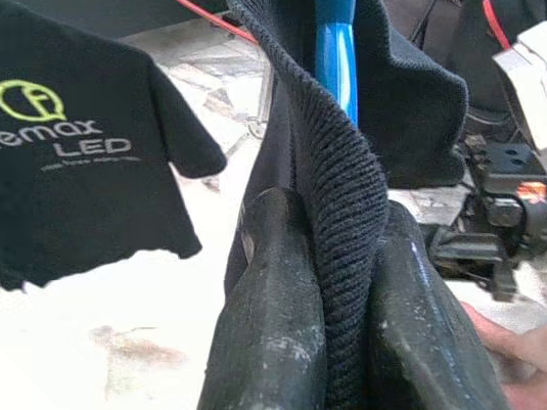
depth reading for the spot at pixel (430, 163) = 14 cm
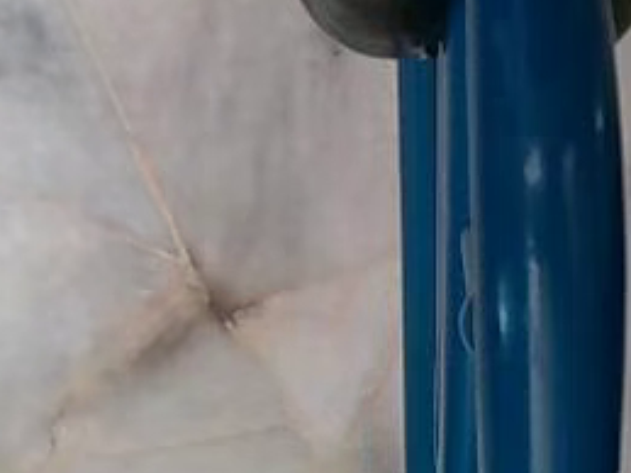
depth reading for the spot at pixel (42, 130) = 68 cm
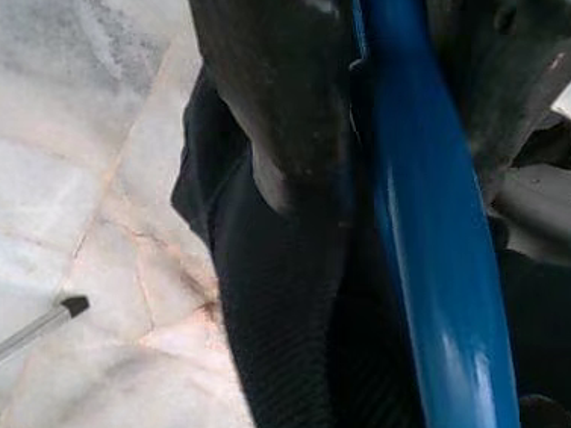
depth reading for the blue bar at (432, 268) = 6 cm
